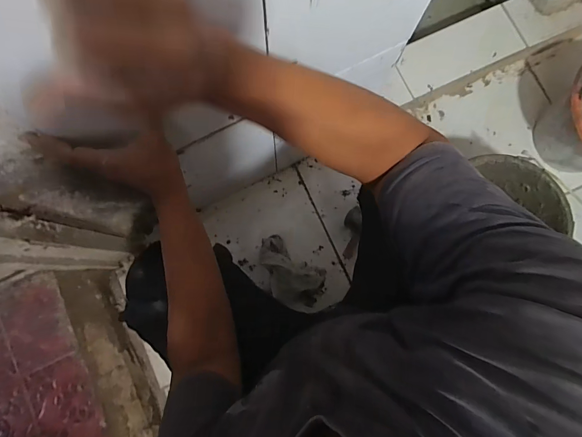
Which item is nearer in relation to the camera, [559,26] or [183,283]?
[183,283]

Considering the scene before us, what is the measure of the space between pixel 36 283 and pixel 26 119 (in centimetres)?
60.8

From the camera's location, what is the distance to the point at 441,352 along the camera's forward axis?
0.689 feet

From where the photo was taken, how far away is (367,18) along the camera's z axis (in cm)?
46.2

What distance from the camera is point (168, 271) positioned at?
0.418m

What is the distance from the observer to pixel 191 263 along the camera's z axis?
1.369 ft

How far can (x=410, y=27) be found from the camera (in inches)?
20.29

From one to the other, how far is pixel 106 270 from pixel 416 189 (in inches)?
30.11

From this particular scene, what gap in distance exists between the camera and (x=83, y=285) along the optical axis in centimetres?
76.7

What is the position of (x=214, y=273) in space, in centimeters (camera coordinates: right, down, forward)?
(-9.8, 7.1, 43.7)

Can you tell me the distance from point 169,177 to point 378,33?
0.367 meters

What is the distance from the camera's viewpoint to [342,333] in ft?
1.274

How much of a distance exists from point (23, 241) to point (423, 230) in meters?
0.528

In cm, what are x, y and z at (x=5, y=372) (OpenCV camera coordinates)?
(-65.3, 35.1, 77.5)

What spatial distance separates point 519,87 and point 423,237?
91.4 centimetres

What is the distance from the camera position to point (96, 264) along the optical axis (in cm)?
73.5

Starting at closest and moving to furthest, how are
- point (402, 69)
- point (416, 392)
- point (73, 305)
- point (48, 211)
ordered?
point (416, 392) < point (48, 211) < point (73, 305) < point (402, 69)

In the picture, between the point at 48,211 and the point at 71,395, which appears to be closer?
the point at 48,211

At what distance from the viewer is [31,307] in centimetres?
77.9

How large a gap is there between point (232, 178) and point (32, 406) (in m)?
0.689

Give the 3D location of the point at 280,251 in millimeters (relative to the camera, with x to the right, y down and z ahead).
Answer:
(-26, 80, 827)

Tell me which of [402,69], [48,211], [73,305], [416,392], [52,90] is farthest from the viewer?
[402,69]
